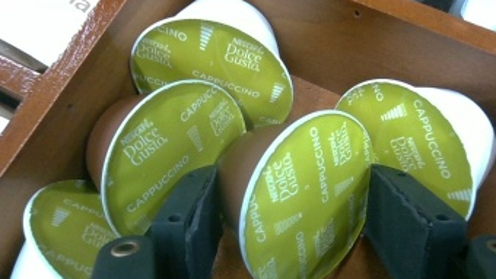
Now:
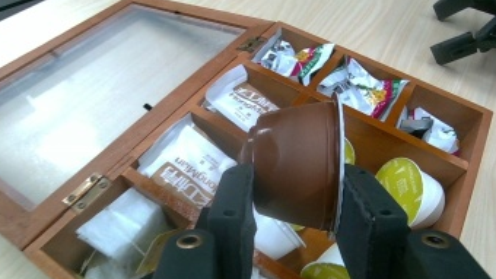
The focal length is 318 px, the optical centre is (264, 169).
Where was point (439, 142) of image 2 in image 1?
[491, 12]
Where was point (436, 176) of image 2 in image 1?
[481, 96]
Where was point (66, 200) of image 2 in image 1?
out of view
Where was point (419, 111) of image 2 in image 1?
out of view
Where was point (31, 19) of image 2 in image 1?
out of view
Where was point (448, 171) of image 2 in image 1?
out of view
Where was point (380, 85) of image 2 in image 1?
out of view
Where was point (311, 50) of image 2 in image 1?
out of view
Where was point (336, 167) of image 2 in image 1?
moved
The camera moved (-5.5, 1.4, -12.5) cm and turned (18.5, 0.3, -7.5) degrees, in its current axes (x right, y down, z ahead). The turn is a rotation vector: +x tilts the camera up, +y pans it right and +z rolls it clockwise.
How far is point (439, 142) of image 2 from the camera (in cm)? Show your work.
Match in image 1: (491, 12)
Lens distortion: small
With the camera's turn undone = (491, 12) rotated by (-18.5, -0.3, 7.5) degrees = (481, 153)
Disparity in x = 481 − 439 = 42 px
Pixels from centre = 481 − 264 = 217 px
Depth = (focal length × move right − pixels from centre × move ahead) ÷ disparity = (318 × (-5.5) − 217 × (-12.5)) ÷ 42 = (-1749 − (-2712.5)) ÷ 42 = 963.5 ÷ 42 = 22.9 cm
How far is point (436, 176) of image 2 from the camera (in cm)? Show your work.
Match in image 1: (481, 96)
Lens distortion: small
With the camera's turn undone = (481, 96) rotated by (-18.5, -0.3, 7.5) degrees = (478, 228)
Disparity in y = 228 − 176 = 52 px
Pixels from centre = 228 − 169 = 59 px
Depth = (focal length × move down − pixels from centre × move ahead) ÷ disparity = (318 × 1.4 − 59 × (-12.5)) ÷ 52 = (445.2 − (-737.5)) ÷ 52 = 1182.7 ÷ 52 = 22.7 cm
